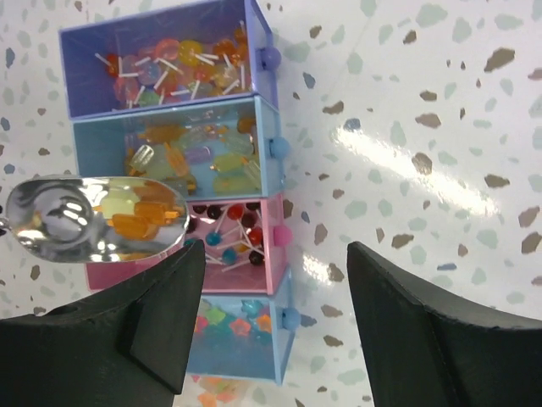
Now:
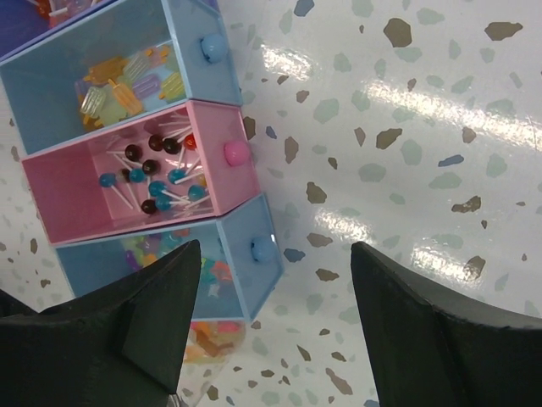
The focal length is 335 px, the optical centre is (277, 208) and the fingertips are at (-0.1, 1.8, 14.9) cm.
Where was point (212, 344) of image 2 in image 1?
[226, 393]
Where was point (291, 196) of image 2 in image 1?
[313, 272]
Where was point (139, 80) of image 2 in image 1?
[192, 148]
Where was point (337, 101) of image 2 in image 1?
[366, 204]
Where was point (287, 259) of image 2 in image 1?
[300, 324]
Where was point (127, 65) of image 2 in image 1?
[184, 134]
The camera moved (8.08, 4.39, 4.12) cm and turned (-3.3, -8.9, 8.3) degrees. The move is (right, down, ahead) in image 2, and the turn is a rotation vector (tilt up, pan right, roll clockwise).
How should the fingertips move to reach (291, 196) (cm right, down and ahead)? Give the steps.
Same point in image 1: (313, 272)
Lens distortion: small
Corrected for the turn = (313, 272) rotated by (3.3, 8.9, -8.3) degrees = (374, 244)
Disparity in x = 374 - 291 = 83 px
Pixels from centre = 374 - 277 = 97 px
Depth = (focal length * move right - pixels from centre * move ahead) / disparity = (335 * 8.08 - 97 * 4.12) / 83 = (2706.8 - 399.64) / 83 = 2307.16 / 83 = 27.8 cm
Right of the camera = (x - centre x) * depth / focal length = (291 - 277) * 27.8 / 335 = 1.2 cm
Down from the camera = (y - centre y) * depth / focal length = (196 - 208) * 27.8 / 335 = -1.0 cm
Offset = (right, down, depth) - fingertips = (1.2, -1.0, 27.8) - (-0.1, 1.8, 14.9) = (1.3, -2.8, 12.9) cm
Between the fingers? no
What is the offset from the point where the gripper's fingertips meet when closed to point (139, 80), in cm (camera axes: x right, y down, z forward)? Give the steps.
Same point in image 1: (192, 148)
Lens distortion: small
Corrected for the turn = (192, 148) rotated by (3.3, 8.9, -8.3) degrees = (236, 139)
Disparity in x = 236 - 139 = 97 px
Pixels from centre = 236 - 277 = -41 px
Depth = (focal length * move right - pixels from centre * move ahead) / disparity = (335 * 8.08 - (-41) * 4.12) / 97 = (2706.8 - (-168.92)) / 97 = 2875.72 / 97 = 29.6 cm
Right of the camera ~ -12.4 cm
Down from the camera ~ -11.5 cm
Offset = (right, down, depth) - fingertips = (-12.4, -11.5, 29.6) - (-0.1, 1.8, 14.9) = (-12.3, -13.3, 14.7) cm
Between the fingers? no
